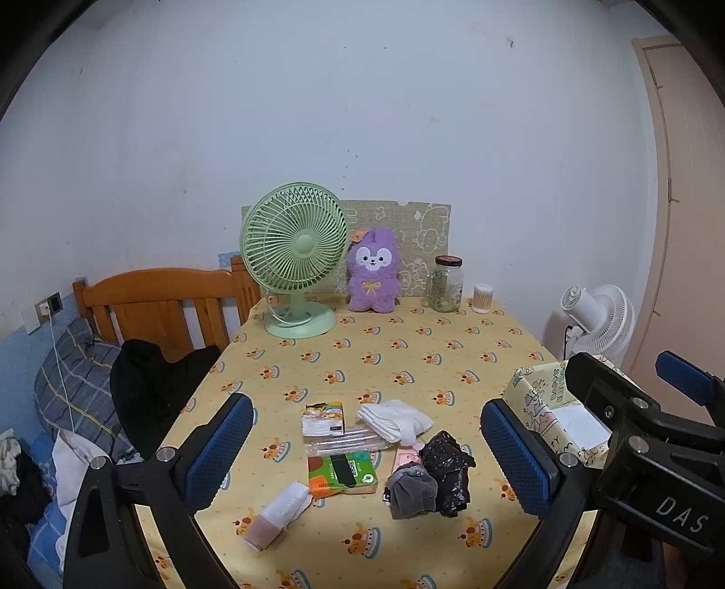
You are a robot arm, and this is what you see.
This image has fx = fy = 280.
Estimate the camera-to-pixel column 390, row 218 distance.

approx. 73.5 centimetres

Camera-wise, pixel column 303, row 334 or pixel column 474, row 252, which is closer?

pixel column 303, row 334

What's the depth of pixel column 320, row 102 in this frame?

approx. 59.0 centimetres

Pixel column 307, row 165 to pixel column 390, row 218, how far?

approx. 27.2 centimetres

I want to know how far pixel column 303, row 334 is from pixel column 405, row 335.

approx. 22.3 centimetres

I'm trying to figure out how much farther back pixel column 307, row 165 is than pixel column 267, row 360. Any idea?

approx. 15.2 centimetres

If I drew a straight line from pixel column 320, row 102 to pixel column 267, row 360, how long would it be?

approx. 67.5 centimetres

